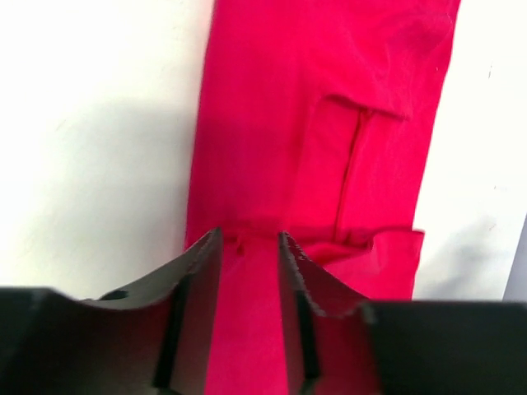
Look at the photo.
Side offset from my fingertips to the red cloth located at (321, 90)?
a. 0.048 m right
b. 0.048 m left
a
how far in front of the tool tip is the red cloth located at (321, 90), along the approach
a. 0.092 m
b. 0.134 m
b
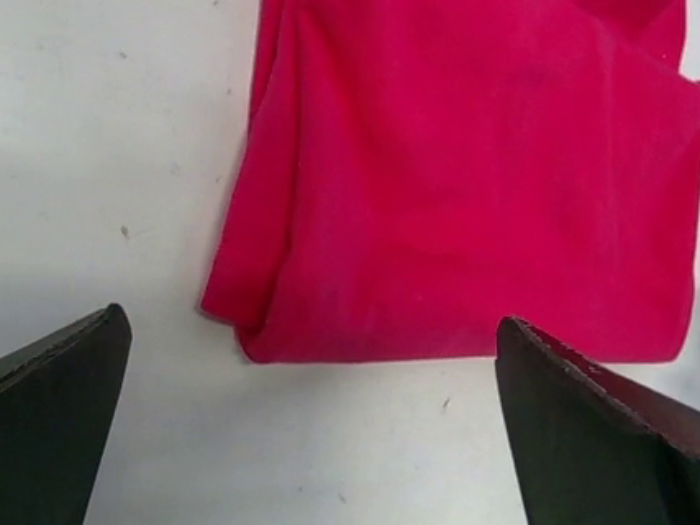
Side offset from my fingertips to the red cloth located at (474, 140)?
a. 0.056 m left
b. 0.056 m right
b
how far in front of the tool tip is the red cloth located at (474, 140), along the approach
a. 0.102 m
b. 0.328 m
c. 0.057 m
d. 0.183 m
a
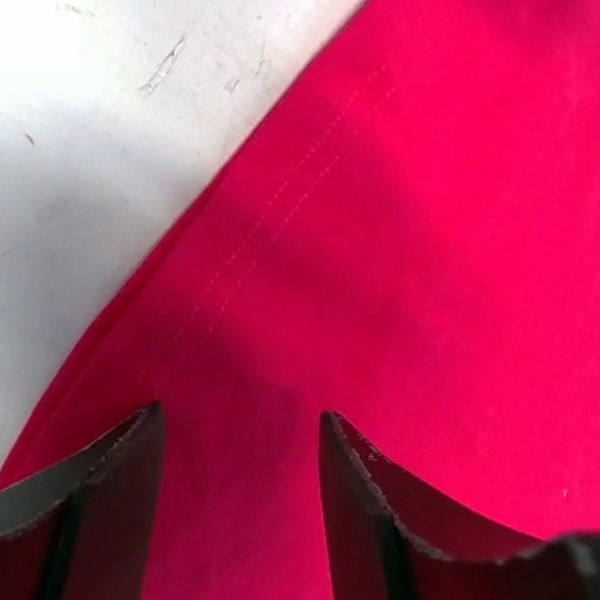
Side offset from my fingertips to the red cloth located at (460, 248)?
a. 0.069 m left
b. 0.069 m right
b
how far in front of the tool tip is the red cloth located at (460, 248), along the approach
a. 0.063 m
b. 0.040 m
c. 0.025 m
a
